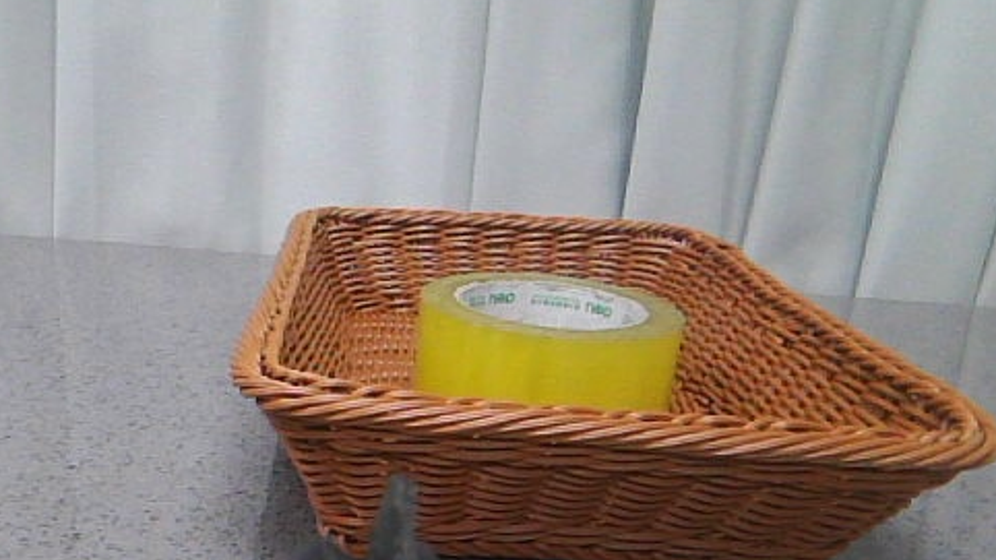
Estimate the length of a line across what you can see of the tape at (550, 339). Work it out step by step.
Actual span: about 10.5 cm
Opposite edges: (418, 326), (679, 356)
Span in the image = sqrt((679 - 418)^2 + (356 - 326)^2) = 263 px
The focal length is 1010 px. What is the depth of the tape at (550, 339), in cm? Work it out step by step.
Depth = focal length * actual span / span in the image = 1010 * 10.5 / 263 = 40.3 cm
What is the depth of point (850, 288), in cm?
80.4
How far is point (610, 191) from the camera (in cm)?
76.6
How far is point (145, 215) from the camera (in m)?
0.78
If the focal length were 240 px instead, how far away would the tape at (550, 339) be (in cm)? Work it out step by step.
Depth = focal length * actual span / span in the image = 240 * 10.5 / 263 = 9.6 cm
